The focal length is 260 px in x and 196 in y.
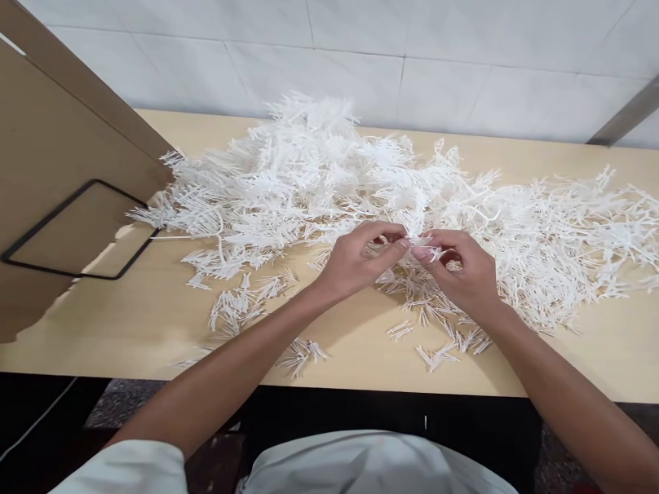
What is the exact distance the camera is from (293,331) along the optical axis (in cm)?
28.1

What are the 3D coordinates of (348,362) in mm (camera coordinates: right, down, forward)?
(25, 179, 310)

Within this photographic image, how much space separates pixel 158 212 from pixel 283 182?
0.677ft

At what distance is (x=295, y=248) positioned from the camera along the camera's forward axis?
399 mm

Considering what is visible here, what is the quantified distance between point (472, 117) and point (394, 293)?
0.50m

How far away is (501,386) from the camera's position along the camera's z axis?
0.888 ft

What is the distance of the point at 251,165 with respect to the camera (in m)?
0.38

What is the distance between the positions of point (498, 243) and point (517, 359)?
0.20m

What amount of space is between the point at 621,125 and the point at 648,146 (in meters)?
0.11

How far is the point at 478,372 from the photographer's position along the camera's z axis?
279 millimetres

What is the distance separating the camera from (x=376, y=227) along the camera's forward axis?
0.25 metres

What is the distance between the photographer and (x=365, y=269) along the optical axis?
259 millimetres

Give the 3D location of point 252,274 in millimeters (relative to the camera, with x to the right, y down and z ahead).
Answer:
(-101, 50, 390)

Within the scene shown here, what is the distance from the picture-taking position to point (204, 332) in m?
0.36

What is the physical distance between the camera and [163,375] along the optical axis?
34.5cm

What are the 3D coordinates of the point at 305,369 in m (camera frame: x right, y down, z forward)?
(-0.024, 0.187, 0.315)

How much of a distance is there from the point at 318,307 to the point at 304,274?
11.4cm

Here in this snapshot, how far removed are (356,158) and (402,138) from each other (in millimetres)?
82
